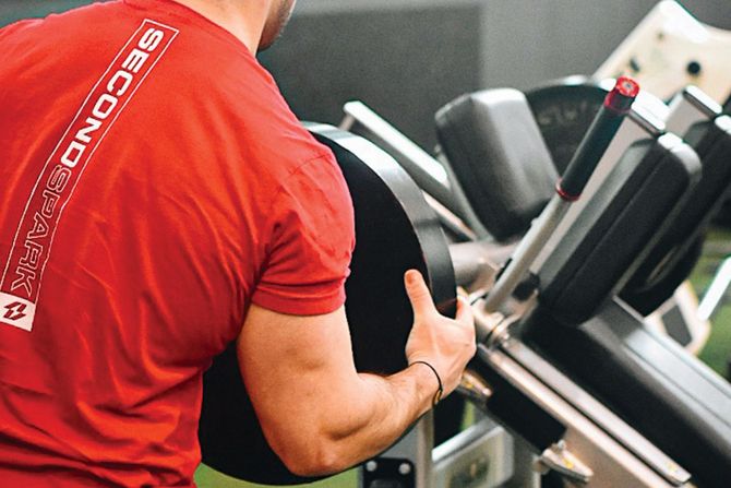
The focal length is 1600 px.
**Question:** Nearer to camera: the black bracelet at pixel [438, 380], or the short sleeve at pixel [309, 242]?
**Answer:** the short sleeve

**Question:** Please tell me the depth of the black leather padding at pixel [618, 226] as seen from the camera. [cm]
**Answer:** 253.1 centimeters

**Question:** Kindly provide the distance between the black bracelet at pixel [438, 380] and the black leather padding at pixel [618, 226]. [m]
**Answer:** 0.484 meters

